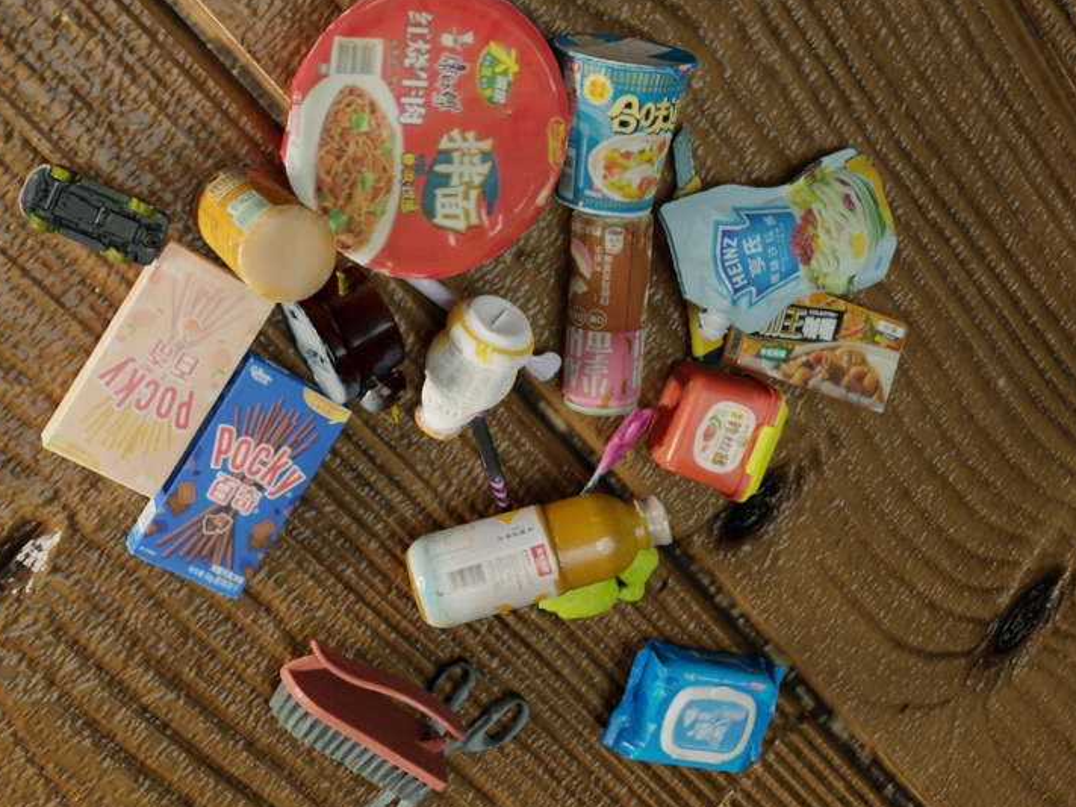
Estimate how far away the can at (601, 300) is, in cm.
100.2
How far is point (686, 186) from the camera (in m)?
1.034
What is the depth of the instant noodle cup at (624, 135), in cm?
95.2
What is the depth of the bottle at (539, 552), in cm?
100.6
